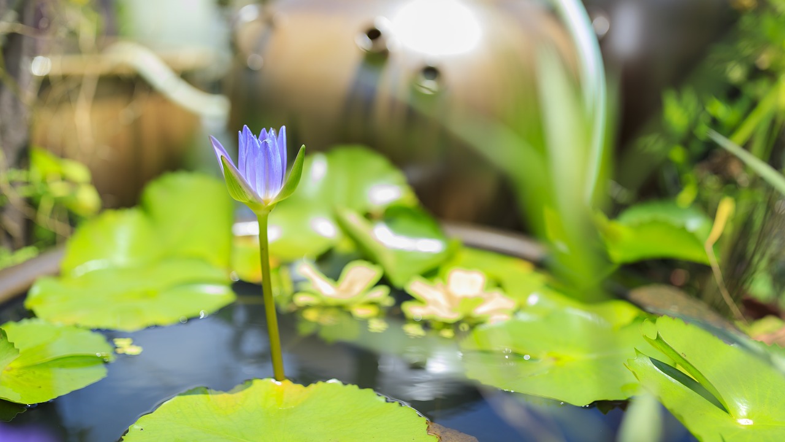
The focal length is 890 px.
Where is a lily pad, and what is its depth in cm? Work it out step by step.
Location: (132, 295)
Opposite edges: (24, 304), (229, 287)
Apparent size = sqrt((229 - 24)^2 + (304 - 287)^2) = 206 px
Actual size ≈ 18.4 cm
Depth = focal length * actual size / apparent size = 890 * 18.4 / 206 = 79.5 cm
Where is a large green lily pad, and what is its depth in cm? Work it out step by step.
Location: (280, 414)
Opposite edges: (129, 428), (422, 417)
Apparent size = sqrt((422 - 129)^2 + (428 - 417)^2) = 293 px
Actual size ≈ 20.6 cm
Depth = focal length * actual size / apparent size = 890 * 20.6 / 293 = 62.6 cm
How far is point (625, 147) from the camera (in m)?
1.262
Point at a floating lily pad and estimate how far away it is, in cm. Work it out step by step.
Location: (145, 261)
Opposite edges: (39, 316), (229, 217)
Apparent size = sqrt((229 - 39)^2 + (316 - 217)^2) = 214 px
Actual size ≈ 20.6 cm
Depth = focal length * actual size / apparent size = 890 * 20.6 / 214 = 85.7 cm
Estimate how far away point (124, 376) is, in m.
0.701
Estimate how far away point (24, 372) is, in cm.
67.5
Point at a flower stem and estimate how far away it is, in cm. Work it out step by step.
Location: (270, 299)
Opposite edges: (259, 213), (278, 380)
Apparent size = sqrt((278 - 259)^2 + (380 - 213)^2) = 168 px
Actual size ≈ 11.8 cm
Depth = focal length * actual size / apparent size = 890 * 11.8 / 168 = 62.5 cm
